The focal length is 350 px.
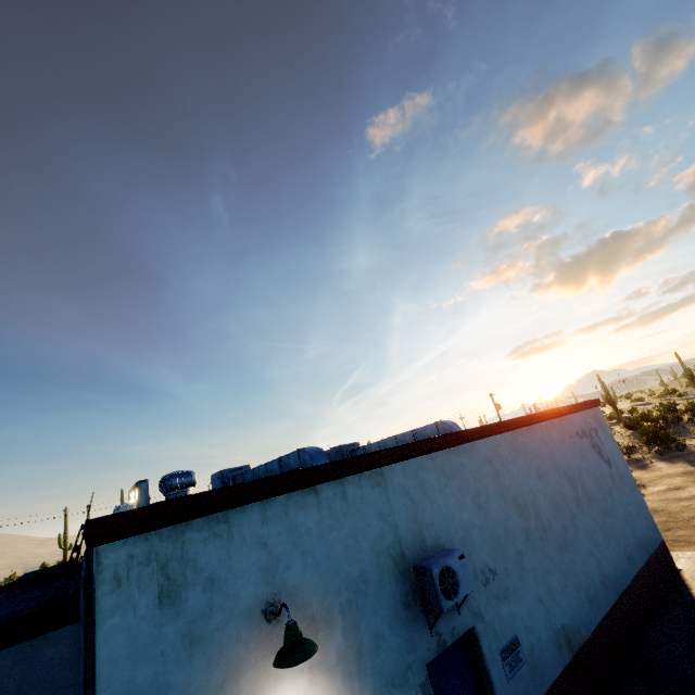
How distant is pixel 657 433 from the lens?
29.3 meters

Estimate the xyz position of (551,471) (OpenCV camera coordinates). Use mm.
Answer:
(4898, 2991, 8359)

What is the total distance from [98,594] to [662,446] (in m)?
37.0

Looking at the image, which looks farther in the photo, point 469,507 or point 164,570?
point 469,507

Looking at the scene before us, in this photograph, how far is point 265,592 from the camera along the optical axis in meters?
4.04

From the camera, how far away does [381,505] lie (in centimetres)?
538

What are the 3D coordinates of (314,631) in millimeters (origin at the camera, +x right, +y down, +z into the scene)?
(-397, 3400, 4160)

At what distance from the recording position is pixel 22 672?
3838 mm

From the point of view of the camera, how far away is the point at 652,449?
28109mm

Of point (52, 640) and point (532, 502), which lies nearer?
point (52, 640)

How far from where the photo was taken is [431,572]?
491 centimetres

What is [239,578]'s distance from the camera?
3955 mm

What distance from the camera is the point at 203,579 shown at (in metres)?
3.77

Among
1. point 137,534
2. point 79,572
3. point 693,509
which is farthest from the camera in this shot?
point 693,509

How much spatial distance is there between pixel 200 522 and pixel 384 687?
10.3 ft

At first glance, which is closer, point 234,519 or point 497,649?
point 234,519

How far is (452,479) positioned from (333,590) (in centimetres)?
297

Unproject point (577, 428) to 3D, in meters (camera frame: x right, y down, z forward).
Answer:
(6.62, 2.33, 10.02)

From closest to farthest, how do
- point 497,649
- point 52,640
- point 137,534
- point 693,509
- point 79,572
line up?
point 137,534, point 52,640, point 497,649, point 79,572, point 693,509

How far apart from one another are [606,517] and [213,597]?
9.76 m

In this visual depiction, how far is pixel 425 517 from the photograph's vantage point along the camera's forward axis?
5.74m

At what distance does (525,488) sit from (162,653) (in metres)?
7.03

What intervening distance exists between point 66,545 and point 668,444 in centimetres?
8214
